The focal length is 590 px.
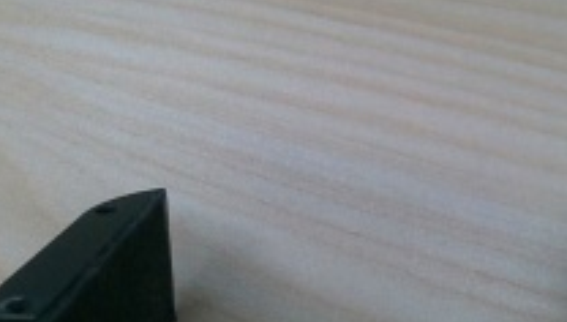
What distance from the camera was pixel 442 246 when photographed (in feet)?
0.34

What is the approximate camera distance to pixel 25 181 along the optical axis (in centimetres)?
12.0

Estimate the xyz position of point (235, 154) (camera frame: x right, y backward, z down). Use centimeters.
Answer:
(-0.9, -11.9, -0.1)

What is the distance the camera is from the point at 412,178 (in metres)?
0.11

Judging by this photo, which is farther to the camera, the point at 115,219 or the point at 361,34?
the point at 361,34

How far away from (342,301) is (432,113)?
44 millimetres

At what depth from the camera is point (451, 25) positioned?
13.2cm

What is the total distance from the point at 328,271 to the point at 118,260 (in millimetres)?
42

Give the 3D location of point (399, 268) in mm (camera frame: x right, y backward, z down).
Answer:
(21, -104, 19)

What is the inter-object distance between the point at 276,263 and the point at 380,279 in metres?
0.02

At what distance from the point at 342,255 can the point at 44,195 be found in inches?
2.28

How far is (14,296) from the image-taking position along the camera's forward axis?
6.4 centimetres

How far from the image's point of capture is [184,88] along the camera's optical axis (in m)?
0.13

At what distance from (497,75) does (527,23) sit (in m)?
0.02

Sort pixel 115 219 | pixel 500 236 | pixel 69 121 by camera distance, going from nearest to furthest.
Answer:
pixel 115 219
pixel 500 236
pixel 69 121

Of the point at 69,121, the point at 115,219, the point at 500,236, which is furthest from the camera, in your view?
the point at 69,121

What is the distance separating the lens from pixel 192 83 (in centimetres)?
12.9

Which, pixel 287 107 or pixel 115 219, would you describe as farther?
pixel 287 107

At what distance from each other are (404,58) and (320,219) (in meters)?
0.04

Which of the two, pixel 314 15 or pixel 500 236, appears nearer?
pixel 500 236

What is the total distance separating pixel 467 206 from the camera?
0.11 metres

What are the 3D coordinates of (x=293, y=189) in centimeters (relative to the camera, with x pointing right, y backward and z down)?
(0.2, -11.4, 0.6)

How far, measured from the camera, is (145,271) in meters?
0.08
